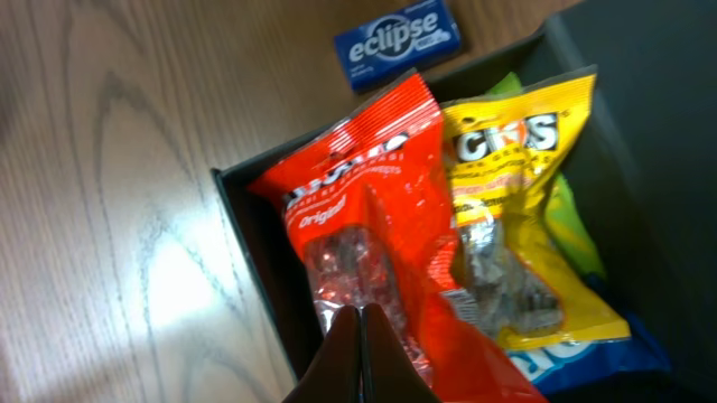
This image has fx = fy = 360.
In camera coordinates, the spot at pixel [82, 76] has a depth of 279 millimetres.
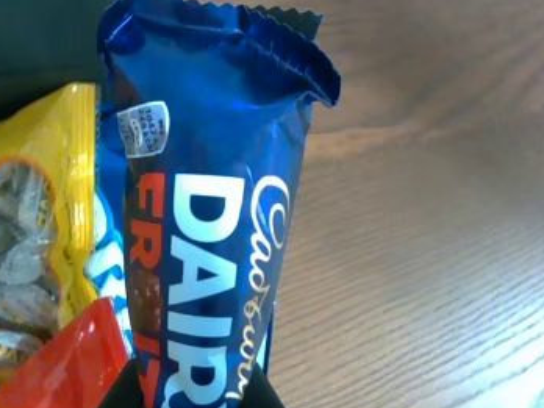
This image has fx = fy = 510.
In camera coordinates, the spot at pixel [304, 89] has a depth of 70 millimetres.
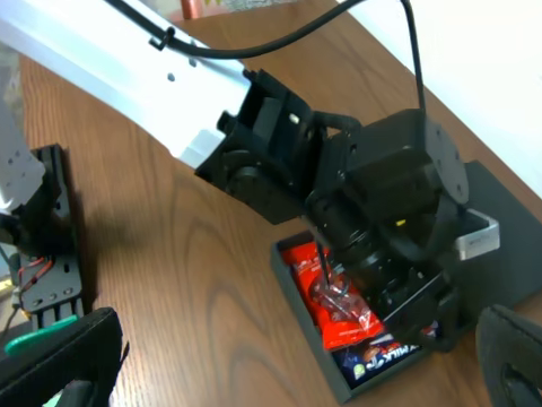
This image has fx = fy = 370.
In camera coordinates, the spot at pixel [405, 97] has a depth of 769 millimetres.
